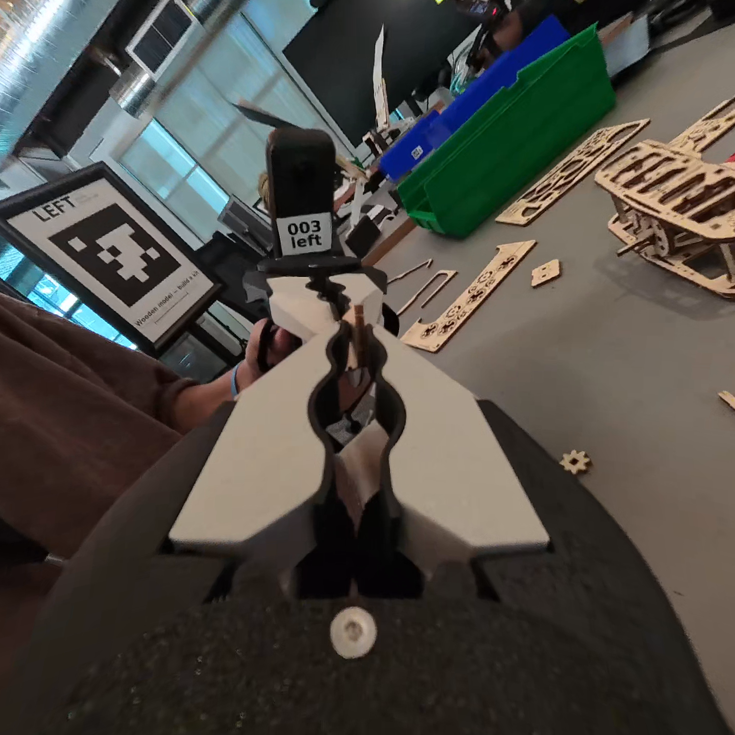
the green bin @ (513, 155) z-depth:
54.1cm.
the partly built wooden model @ (707, 225) distance from lens:
19.7cm.
estimated depth of the point at (246, 12):
424.6cm.
more distant of the point at (319, 454) / the point at (97, 496):
The point at (97, 496).
the point at (505, 391) distance from lens:
28.8cm.
line length the green bin @ (513, 155) to the point at (570, 371):
41.5cm.
more remote of the point at (570, 371) and the point at (436, 541):
The point at (570, 371).
the point at (479, 519) z-depth:
6.8cm.
